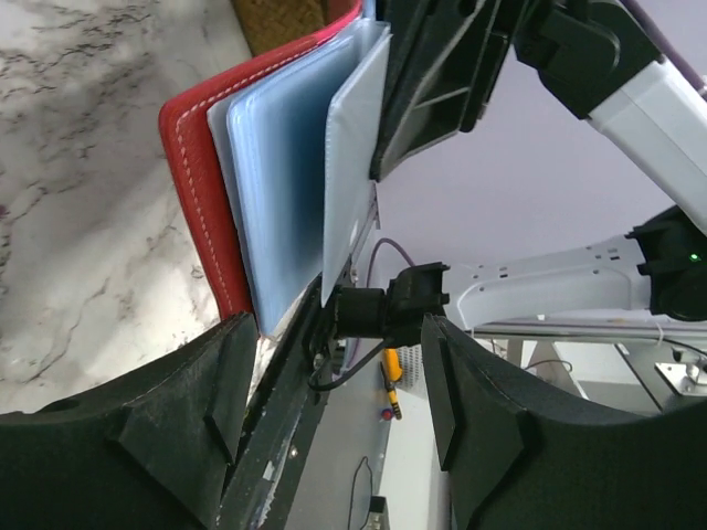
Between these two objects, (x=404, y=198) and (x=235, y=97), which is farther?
(x=404, y=198)

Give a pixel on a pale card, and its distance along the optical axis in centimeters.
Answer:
(357, 166), 15.8 centimeters

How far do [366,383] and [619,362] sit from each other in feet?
1.965

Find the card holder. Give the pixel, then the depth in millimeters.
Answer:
(199,188), 109 millimeters

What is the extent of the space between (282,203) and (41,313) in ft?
0.363

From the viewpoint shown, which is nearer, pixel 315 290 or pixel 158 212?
pixel 158 212

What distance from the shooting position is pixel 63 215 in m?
0.175

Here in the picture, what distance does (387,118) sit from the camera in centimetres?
18.1

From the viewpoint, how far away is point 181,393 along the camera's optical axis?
0.291 ft

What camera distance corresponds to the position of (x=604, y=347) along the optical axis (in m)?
0.949

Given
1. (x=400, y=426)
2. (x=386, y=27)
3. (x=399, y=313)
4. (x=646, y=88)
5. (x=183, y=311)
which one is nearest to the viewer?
(x=386, y=27)

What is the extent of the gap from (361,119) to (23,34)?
13.1 centimetres

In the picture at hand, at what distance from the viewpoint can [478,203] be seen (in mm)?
757

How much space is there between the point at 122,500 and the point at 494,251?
0.795 metres

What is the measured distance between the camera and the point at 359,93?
13.1cm

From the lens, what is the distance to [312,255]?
0.601ft

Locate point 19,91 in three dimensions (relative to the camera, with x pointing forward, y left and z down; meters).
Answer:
(0.157, 0.124, -0.066)

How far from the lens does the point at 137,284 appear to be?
217 millimetres

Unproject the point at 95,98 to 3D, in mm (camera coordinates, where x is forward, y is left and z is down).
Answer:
(190, 116, -76)
